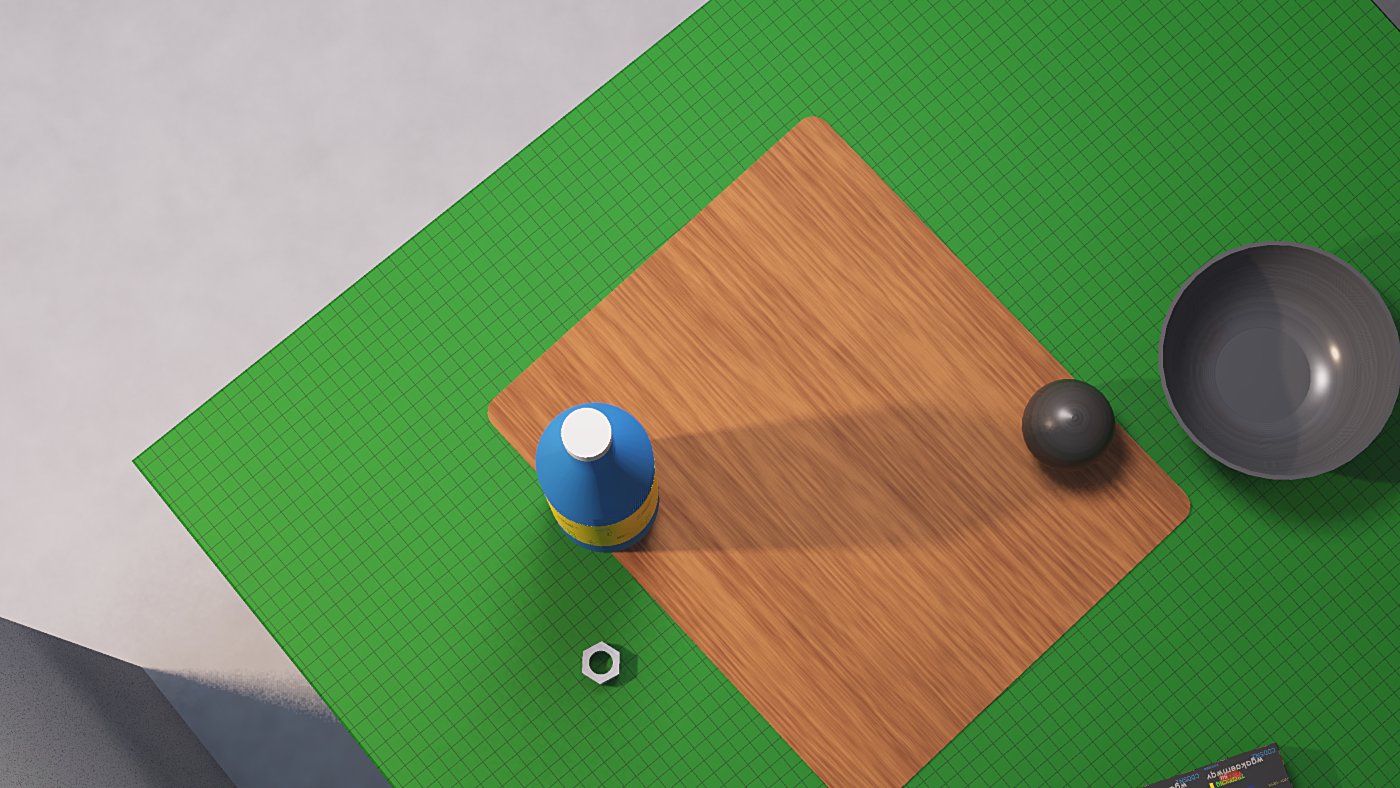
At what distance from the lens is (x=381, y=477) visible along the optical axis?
6.393 feet

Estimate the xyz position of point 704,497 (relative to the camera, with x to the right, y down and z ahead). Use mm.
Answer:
(3, 73, 1944)

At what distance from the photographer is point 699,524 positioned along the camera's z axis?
1.940m

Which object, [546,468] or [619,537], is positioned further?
[619,537]

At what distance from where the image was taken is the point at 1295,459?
75.56 inches

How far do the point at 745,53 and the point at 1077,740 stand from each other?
1.799 feet

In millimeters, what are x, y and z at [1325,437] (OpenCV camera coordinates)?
(440, 31, 1928)

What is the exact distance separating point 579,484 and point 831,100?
1.381 feet

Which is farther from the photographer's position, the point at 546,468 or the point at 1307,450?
the point at 1307,450

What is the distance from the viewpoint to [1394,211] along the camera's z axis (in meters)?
1.978

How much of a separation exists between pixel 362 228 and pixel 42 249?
31.4 centimetres

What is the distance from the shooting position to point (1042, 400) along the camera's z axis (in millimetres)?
1900

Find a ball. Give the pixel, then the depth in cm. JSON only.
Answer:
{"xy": [1068, 425], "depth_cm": 188.6}

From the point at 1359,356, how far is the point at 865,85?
15.84 inches

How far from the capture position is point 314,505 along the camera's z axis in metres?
1.945

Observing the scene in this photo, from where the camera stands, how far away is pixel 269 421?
77.00 inches

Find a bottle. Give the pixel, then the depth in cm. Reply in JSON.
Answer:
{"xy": [599, 476], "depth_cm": 171.1}

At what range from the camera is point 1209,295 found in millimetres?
1939
